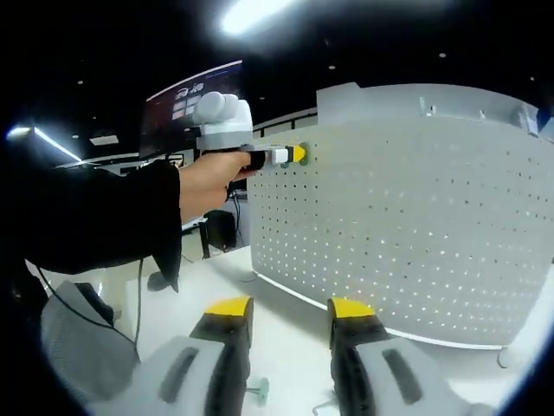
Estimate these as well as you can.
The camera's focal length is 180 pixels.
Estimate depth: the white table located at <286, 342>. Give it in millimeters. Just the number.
264

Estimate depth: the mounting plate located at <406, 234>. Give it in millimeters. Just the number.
230

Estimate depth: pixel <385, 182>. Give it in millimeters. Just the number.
242

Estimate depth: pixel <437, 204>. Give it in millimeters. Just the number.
191

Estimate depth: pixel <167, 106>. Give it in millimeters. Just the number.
613

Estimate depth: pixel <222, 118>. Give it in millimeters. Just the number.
184

